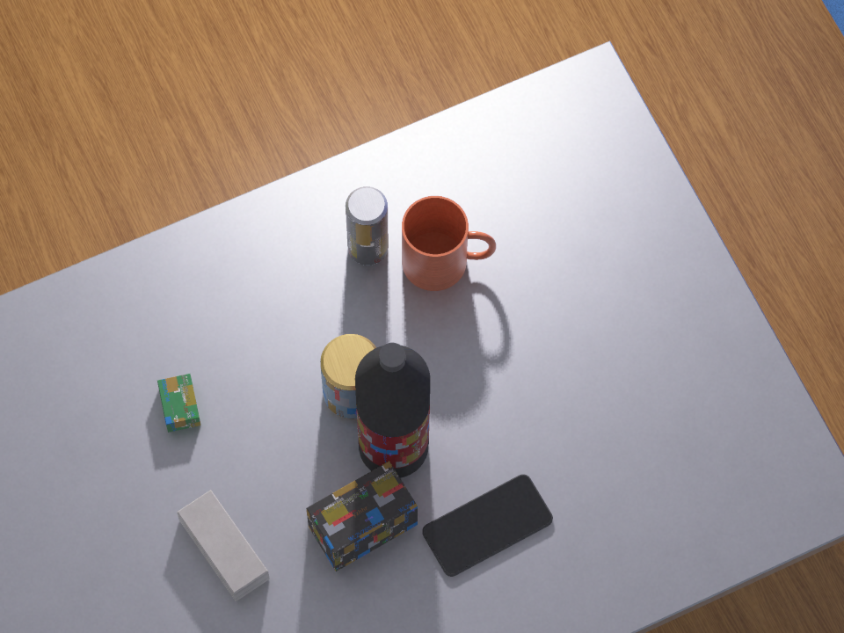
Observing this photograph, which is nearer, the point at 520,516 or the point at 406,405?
the point at 406,405

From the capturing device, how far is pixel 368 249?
10.121ft

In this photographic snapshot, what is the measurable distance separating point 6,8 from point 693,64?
113.4 cm

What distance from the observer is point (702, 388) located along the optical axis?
3.076 m

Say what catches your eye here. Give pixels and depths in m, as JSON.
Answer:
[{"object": "block", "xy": [223, 545], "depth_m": 2.955}, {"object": "box", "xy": [178, 403], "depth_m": 3.033}]

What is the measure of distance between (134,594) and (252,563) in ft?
0.500

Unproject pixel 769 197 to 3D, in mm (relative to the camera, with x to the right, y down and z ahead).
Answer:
(556, -191, 3889)

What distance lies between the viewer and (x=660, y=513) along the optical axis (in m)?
3.012

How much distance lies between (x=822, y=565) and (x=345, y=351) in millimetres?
1031

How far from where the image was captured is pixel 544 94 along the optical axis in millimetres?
3232

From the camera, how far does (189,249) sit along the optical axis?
10.315 ft

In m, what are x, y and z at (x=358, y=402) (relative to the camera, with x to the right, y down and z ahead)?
(-0.075, 0.101, 2.851)

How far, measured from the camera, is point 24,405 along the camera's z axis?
3.061 m

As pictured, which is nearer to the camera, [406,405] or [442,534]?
[406,405]

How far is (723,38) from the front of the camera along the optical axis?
157.42 inches

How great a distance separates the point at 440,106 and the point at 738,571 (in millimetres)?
1218

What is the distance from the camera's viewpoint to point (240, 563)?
2.947 metres
